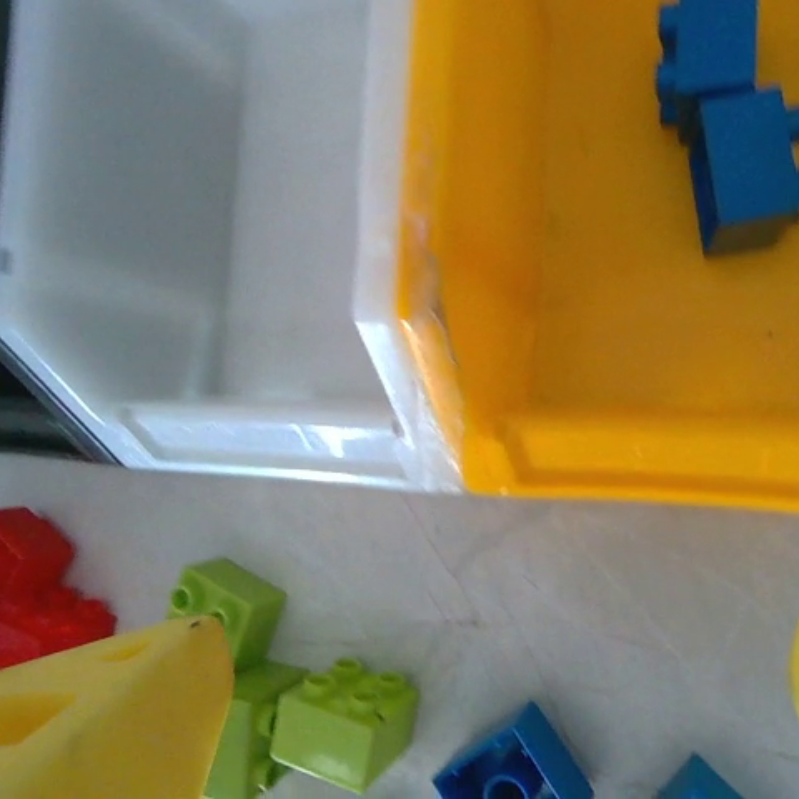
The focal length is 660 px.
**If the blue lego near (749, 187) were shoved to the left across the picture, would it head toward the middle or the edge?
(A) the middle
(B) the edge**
(A)

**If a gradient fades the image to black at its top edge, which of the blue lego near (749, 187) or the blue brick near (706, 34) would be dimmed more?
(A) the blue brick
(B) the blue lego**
(A)

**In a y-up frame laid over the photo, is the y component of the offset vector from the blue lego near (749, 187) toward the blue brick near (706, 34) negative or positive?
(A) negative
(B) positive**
(B)

